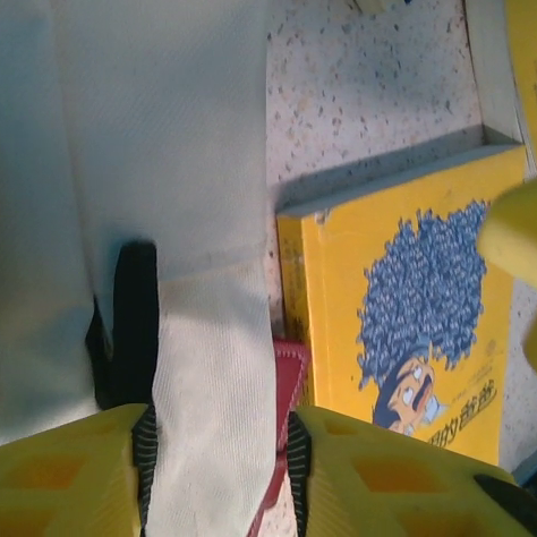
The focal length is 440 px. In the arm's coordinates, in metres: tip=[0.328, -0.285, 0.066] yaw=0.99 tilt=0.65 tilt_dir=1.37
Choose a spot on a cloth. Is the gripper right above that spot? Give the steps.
Cloth: pixel (36, 131)
Going straight down, the gripper lands at: (171, 383)
Error right in the picture ≈ -0.026 m
Error up in the picture ≈ 0.060 m
Picture right, in the arm's axes = (cos(yaw), sin(yaw)) = (cos(0.99), sin(0.99)) = (0.549, 0.836)
Picture up, in the arm's axes = (-sin(yaw), cos(yaw)) = (-0.836, 0.549)
Move = error right * picture right + error up * picture up = -0.026 * (0.549, 0.836) + 0.060 * (-0.836, 0.549) = (-0.064, 0.011) m
Goal = tip + move = (0.328, -0.285) + (-0.064, 0.011) = (0.264, -0.274) m
Length of the move = sqrt((-0.064)^2 + 0.011^2) = 0.065 m
Lined up (within 0.02 m)? 0.065 >= 0.02, so no
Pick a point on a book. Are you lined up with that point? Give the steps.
Book: pixel (397, 305)
Going straight down, the gripper lands at: (171, 383)
Error right in the picture ≈ 0.115 m
Error up in the picture ≈ -0.007 m, after correcting for the viewing angle (in raw pixels, the point is above the landing spot)
Picture right, in the arm's axes = (cos(yaw), sin(yaw)) = (cos(0.99), sin(0.99)) = (0.549, 0.836)
Picture up, in the arm's axes = (-sin(yaw), cos(yaw)) = (-0.836, 0.549)
Move = error right * picture right + error up * picture up = 0.115 * (0.549, 0.836) + (-0.007) * (-0.836, 0.549) = (0.069, 0.092) m
Goal = tip + move = (0.328, -0.285) + (0.069, 0.092) = (0.397, -0.193) m
Length of the move = sqrt(0.069^2 + 0.092^2) = 0.115 m
Lined up (within 0.02 m)? 0.115 >= 0.02, so no
